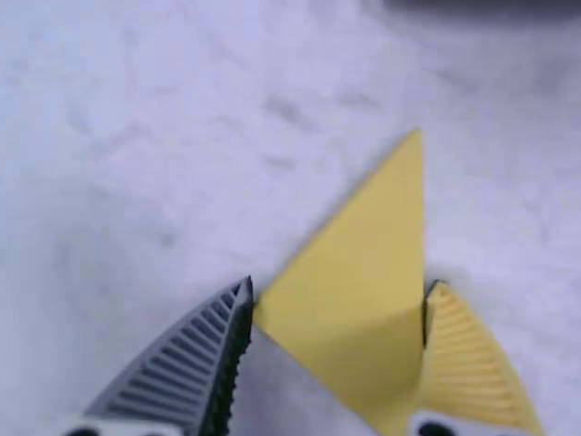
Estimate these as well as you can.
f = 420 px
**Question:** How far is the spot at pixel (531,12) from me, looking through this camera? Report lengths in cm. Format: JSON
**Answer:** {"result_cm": 9.5}

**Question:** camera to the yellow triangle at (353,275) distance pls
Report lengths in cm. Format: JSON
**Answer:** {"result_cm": 11.0}

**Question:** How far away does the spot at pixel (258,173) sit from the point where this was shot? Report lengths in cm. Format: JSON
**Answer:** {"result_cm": 11.4}

